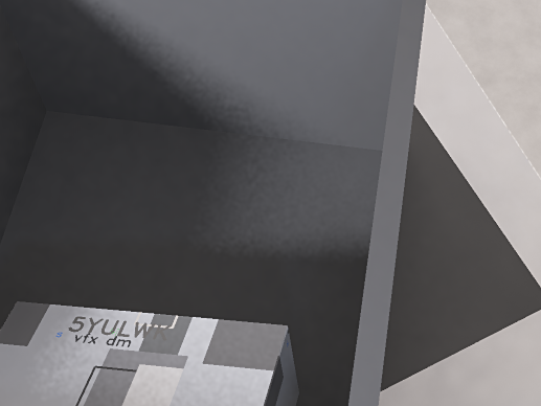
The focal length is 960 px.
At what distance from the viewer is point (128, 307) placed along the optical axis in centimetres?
68.6

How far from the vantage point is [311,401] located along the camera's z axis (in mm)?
644

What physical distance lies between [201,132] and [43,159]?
12.3 cm

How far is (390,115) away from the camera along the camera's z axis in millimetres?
494

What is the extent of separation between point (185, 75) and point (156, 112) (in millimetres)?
60

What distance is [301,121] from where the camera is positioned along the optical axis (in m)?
0.725

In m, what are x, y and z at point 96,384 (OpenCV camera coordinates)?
(-0.099, 0.104, 0.556)

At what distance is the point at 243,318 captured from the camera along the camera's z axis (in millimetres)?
677

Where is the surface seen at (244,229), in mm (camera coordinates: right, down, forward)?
(-19, 20, 712)

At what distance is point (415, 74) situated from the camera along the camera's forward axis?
506 millimetres

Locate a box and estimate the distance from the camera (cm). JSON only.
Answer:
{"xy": [128, 389], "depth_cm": 55.0}

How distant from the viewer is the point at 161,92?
0.723m

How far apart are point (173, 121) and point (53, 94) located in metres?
0.094

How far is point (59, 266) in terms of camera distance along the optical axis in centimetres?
70.5
